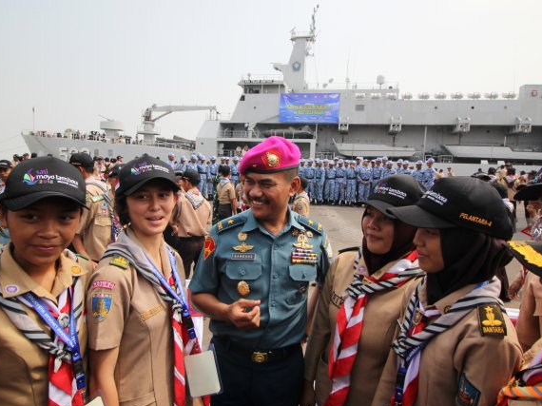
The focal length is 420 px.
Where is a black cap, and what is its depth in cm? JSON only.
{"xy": [459, 207], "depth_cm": 97.0}
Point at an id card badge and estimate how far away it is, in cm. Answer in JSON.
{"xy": [203, 374], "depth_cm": 121.0}
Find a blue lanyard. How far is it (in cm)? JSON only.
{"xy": [63, 335], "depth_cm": 95.3}
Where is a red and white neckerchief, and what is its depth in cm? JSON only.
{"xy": [356, 319], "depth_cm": 118.7}
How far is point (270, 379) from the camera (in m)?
1.299
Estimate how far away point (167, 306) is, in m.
1.148
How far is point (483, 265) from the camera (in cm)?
99.3
